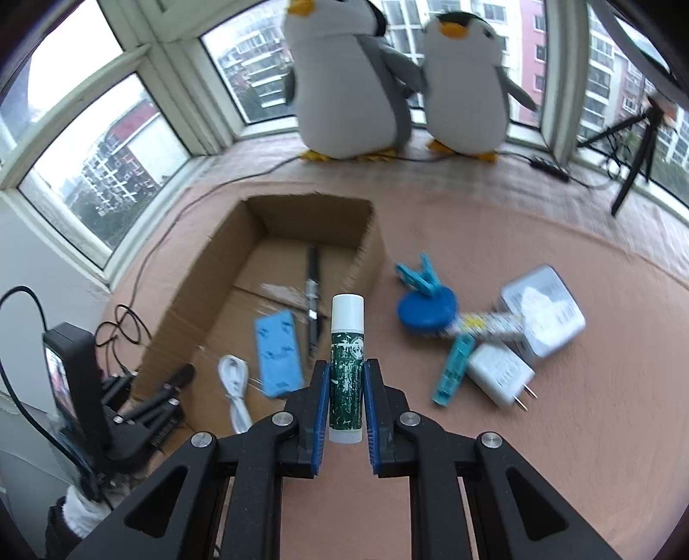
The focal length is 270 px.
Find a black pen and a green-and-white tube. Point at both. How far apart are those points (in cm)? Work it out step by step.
Black pen: pixel (312, 301), depth ≈ 23.6 cm
Green-and-white tube: pixel (346, 366), depth ≈ 11.4 cm
Difference in the image plane ≈ 4.1 cm
Depth difference = 23.6 - 11.4 = 12.2 cm
Distance = √(difference in the image plane² + depth difference²) = √(4.1² + 12.2²) = 12.9 cm
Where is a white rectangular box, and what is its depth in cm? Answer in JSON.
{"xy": [542, 314], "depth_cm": 17.1}
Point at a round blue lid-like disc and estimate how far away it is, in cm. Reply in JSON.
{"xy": [426, 310], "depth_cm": 20.4}
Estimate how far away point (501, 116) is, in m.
0.23
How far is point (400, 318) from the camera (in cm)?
21.0
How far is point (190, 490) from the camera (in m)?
0.04
